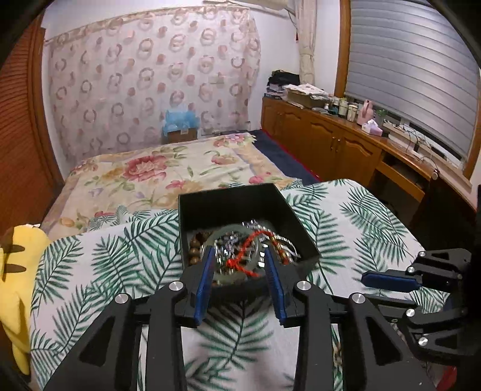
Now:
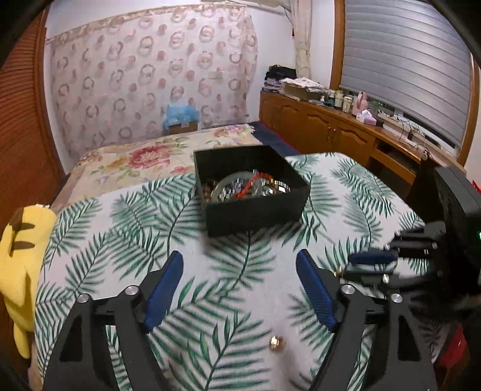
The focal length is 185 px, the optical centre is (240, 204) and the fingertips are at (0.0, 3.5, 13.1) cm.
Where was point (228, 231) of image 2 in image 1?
[219, 302]
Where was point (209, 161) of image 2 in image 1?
[198, 209]
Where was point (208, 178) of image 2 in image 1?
[197, 227]
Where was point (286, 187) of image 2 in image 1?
[291, 247]
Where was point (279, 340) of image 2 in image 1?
out of view
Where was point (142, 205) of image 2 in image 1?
[123, 256]
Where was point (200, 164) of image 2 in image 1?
[186, 214]
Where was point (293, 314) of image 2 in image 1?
out of view
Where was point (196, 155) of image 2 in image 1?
[181, 201]
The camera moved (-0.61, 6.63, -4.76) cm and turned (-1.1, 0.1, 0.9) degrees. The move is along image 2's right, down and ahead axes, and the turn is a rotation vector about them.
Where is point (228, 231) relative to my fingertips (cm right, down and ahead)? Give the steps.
Same point in image 1: (219, 302)
Lens distortion: too large to triangulate
Depth by eye ≈ 21.6 cm
Right of the camera = (x - centre x) * depth / focal length = (228 - 240) * 21.6 / 185 = -1.4 cm
Down from the camera = (y - centre y) * depth / focal length = (231 - 204) * 21.6 / 185 = 3.2 cm
Offset = (right, down, depth) - fingertips = (-1.4, 3.2, 21.6) - (0.0, 3.5, 13.1) = (-1.4, -0.3, 8.5) cm
Would the fingertips close on that exact spot? no
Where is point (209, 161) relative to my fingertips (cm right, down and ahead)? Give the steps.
Same point in image 1: (198, 209)
Lens distortion: small
With the camera's turn undone = (198, 209) rotated by (1.1, -0.1, -0.9) degrees = (198, 206)
Parallax in y = 206 - 161 = 45 px
Pixels from centre = 206 - 204 = 2 px
Depth = (focal length * move down - pixels from centre * move ahead) / parallax = (185 * 6.63 - 2 * (-4.76)) / 45 = (1226.55 - (-9.52)) / 45 = 1236.07 / 45 = 27.5 cm
Right of the camera ≈ -4.7 cm
Down from the camera ≈ -6.6 cm
Offset = (right, down, depth) - fingertips = (-4.7, -6.6, 27.5) - (0.0, 3.5, 13.1) = (-4.7, -10.1, 14.4) cm
Would the fingertips close on that exact spot? no
